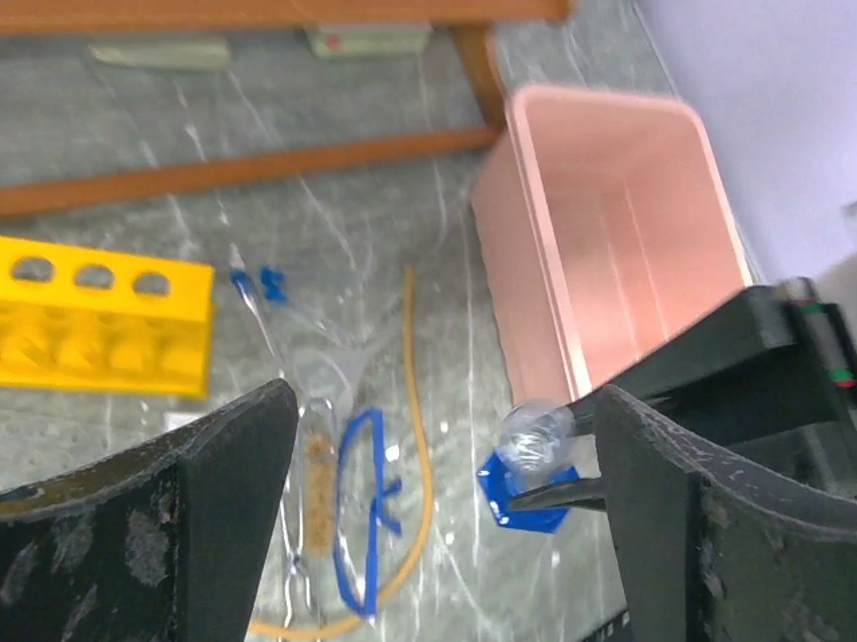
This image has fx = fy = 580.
What sign is the yellow rack seen at (83, 327)'s horizontal offset from centre if rightward counts as positive, negative or positive?
A) negative B) positive
A)
Moving the yellow rack seen at (83, 327) away from the photo's centre by pushing: which side is the pusher on, left or right?
A) right B) left
A)
Would nudging the blue clamp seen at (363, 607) a little to the right in the camera's view make the gap between the blue clamp and the gripper smaller or larger?
A) smaller B) larger
A)
Should a stitched panorama frame go on the left or right edge to reveal more space on the side of the gripper opposite the blue clamp?
A) left B) right
B)
